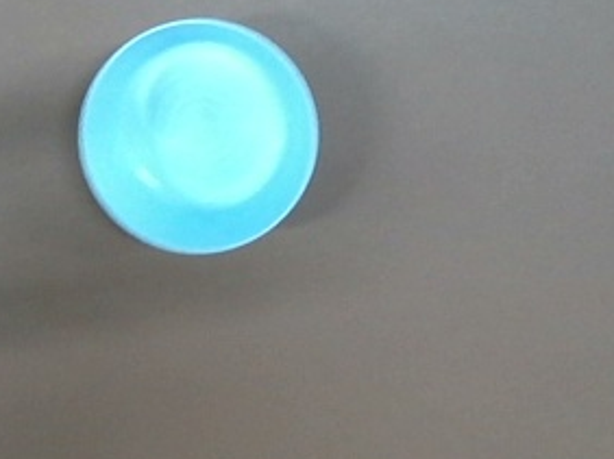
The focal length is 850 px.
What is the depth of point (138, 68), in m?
0.454
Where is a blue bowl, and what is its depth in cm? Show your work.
Position in the image: (201, 135)
Edges: (77, 135), (318, 135)
Size in pixels = 318 − 77 = 241 px
Real size ≈ 12.6 cm
Distance from the camera = focal length × real size ÷ size in pixels = 850 × 12.6 ÷ 241 = 44.4 cm
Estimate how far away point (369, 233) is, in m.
0.481
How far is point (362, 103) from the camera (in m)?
0.463
